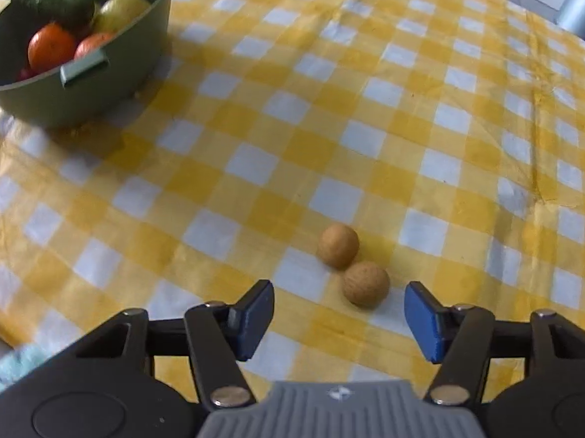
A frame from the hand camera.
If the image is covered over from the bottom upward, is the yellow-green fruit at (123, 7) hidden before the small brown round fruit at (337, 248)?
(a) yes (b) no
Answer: b
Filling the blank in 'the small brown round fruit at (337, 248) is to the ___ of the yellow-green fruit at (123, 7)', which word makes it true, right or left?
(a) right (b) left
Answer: a
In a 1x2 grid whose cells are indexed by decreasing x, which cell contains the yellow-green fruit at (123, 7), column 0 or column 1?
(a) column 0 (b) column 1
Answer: b
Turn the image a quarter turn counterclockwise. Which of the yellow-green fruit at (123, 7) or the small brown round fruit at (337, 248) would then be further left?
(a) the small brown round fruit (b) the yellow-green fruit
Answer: b
